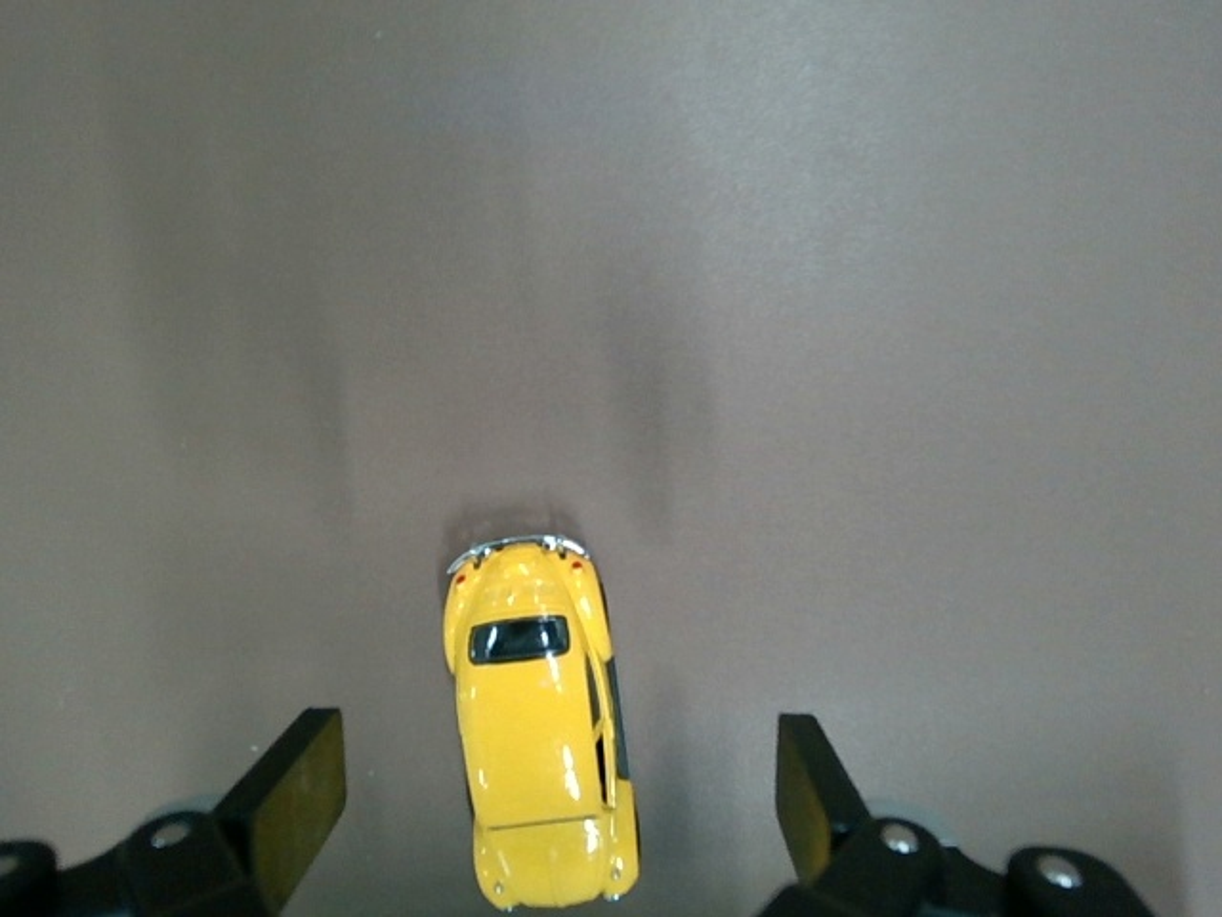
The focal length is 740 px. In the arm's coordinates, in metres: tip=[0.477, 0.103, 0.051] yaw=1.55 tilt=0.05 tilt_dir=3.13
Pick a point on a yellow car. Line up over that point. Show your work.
Yellow car: pixel (524, 629)
Going straight down, the gripper lands at: (573, 682)
Error right in the image ≈ -0.013 m
Error up in the image ≈ 0.014 m
Image right, in the arm's axes = (cos(yaw), sin(yaw)) = (cos(1.55), sin(1.55)) = (0.021, 1.000)
Image up, in the arm's axes = (-sin(yaw), cos(yaw)) = (-1.000, 0.021)
Move = error right × image right + error up × image up = -0.013 × (0.021, 1.000) + 0.014 × (-1.000, 0.021) = (-0.014, -0.013) m
Goal = tip + move = (0.477, 0.103) + (-0.014, -0.013) = (0.463, 0.090) m
Length of the move = √((-0.014)² + (-0.013)²) = 0.019 m
Lined up before the move (within 0.02 m)? 0.019 < 0.02, so yes
